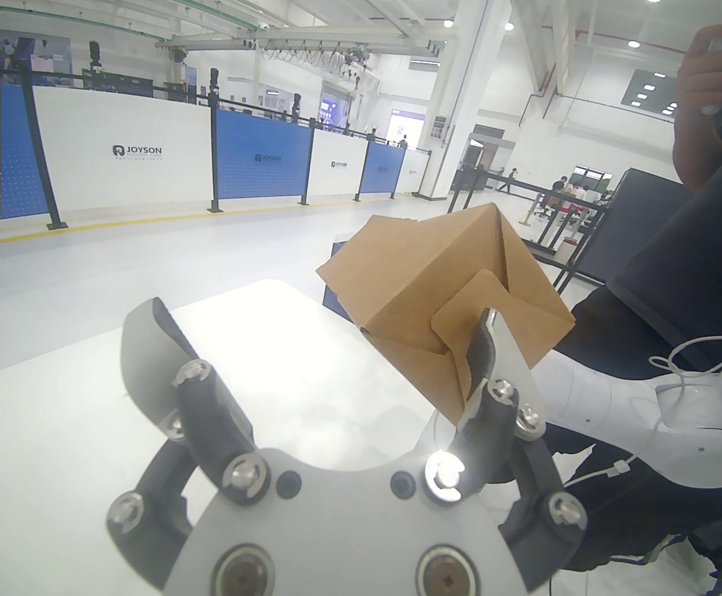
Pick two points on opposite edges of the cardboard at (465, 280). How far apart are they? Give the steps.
Actual size ~ 9.0 cm
Endpoints: (376, 347), (521, 240)
Apparent size = sqrt((521 - 376)**2 + (347 - 240)**2) = 180 px
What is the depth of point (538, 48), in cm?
525.9
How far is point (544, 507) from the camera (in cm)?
6.1
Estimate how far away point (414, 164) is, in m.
5.60
